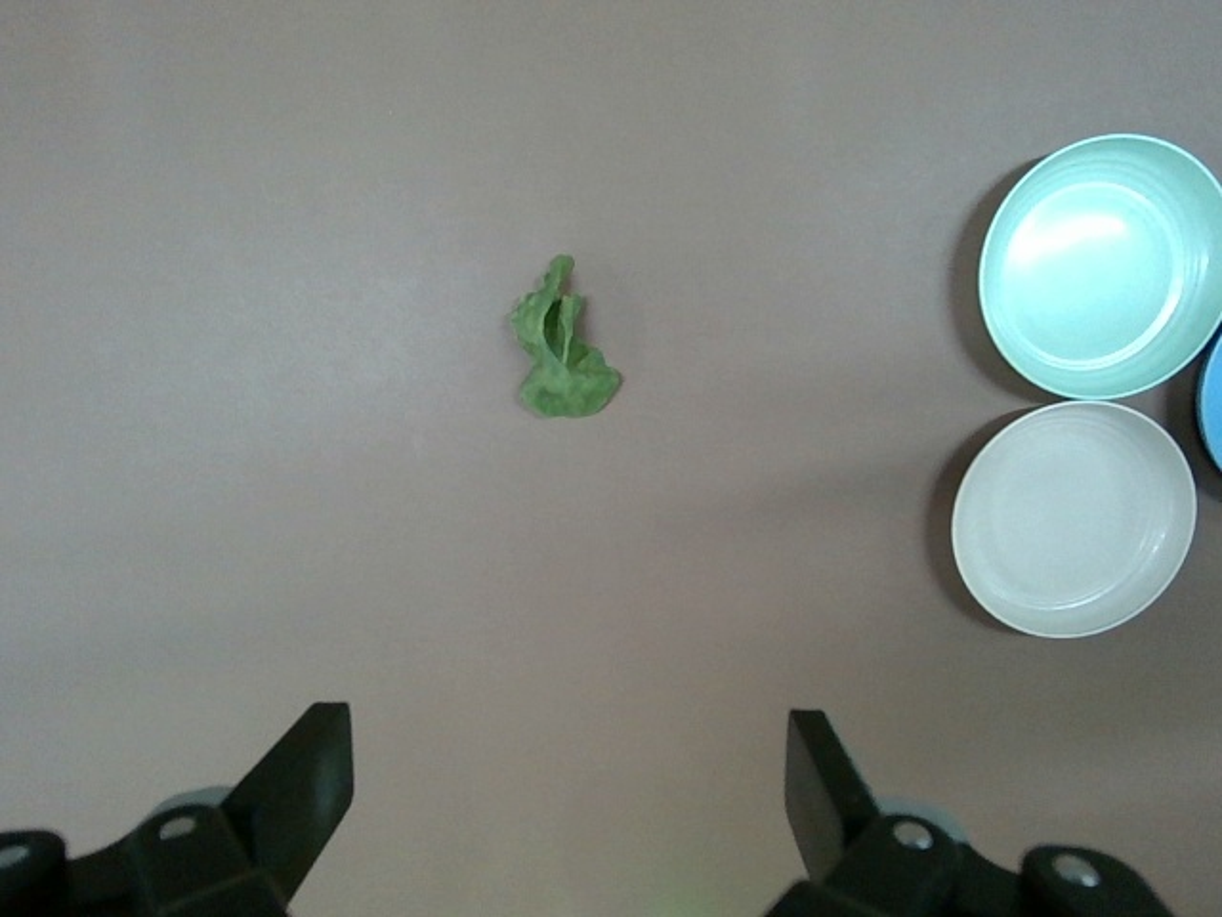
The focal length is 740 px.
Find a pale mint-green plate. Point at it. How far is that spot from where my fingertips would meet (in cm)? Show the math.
Where the fingertips would meet: pixel (570, 746), depth ≈ 16.4 cm
Pale mint-green plate: pixel (1100, 268), depth ≈ 58.0 cm
Ahead = object depth − fingertip depth = 58.0 − 16.4 = 41.6 cm
Right of the fingertips ≈ 39.3 cm
Down from the fingertips ≈ -21.9 cm
Distance = √(ahead² + right² + down²) = √(41.6² + 39.3² + (-21.9)²) = 61.3 cm
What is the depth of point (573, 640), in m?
0.638
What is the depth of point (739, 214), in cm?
58.2
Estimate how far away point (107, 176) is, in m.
0.576
